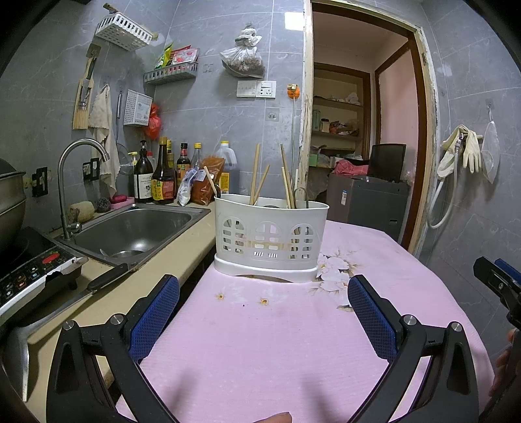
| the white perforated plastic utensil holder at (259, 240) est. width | 0.174m |
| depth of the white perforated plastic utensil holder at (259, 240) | 0.307m |
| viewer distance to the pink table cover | 0.186m |
